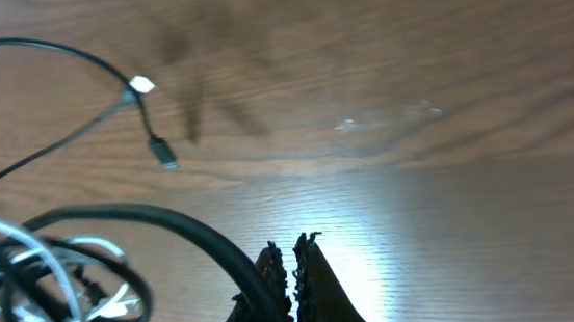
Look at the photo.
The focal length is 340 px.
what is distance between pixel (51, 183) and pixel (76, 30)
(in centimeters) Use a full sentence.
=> Taking depth into account, pixel (51, 183) and pixel (76, 30) are 19.0 centimeters apart.
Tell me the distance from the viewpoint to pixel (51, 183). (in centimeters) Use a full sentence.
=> Measured from the camera, pixel (51, 183) is 41.1 centimeters away.
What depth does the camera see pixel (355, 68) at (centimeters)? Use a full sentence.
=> In this image, the depth of pixel (355, 68) is roughly 28.0 centimeters.
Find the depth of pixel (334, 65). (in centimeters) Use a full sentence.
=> From where the picture was taken, pixel (334, 65) is about 28.5 centimeters away.
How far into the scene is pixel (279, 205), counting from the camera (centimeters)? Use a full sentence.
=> Pixel (279, 205) appears at a camera distance of 32.7 centimeters.
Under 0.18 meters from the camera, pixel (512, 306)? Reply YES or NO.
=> NO
